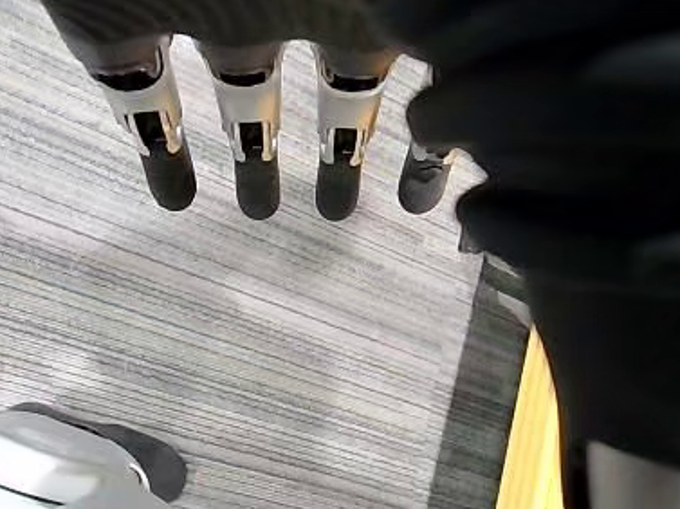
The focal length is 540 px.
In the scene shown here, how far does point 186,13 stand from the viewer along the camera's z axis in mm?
82

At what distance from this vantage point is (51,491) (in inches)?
9.19

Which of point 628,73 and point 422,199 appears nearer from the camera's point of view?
point 628,73

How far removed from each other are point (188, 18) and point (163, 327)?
502 mm

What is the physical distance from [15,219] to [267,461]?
35.1 centimetres

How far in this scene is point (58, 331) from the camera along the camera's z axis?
50.5 cm

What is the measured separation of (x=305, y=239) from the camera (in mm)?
636

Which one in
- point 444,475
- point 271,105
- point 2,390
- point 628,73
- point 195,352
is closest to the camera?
point 628,73

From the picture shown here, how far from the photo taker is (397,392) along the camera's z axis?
0.65 m

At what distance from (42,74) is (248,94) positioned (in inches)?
19.71

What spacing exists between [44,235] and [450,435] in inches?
20.30

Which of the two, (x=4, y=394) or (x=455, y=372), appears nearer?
(x=4, y=394)

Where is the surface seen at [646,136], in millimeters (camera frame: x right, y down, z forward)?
(24, -9, 45)

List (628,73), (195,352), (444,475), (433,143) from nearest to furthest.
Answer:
(628,73)
(433,143)
(195,352)
(444,475)

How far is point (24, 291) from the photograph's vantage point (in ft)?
1.64

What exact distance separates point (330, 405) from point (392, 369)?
0.302ft

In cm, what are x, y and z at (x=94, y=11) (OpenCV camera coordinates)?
(-3.7, -3.7, 8.4)

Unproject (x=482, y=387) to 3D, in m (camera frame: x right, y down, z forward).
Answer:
(0.185, 0.174, 0.709)

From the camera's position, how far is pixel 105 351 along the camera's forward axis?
51.9cm

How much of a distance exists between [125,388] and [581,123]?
1.793ft

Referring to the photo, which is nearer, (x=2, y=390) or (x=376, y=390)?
(x=2, y=390)

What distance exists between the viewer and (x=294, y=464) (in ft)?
1.90

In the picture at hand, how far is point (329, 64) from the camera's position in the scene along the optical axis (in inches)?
4.93
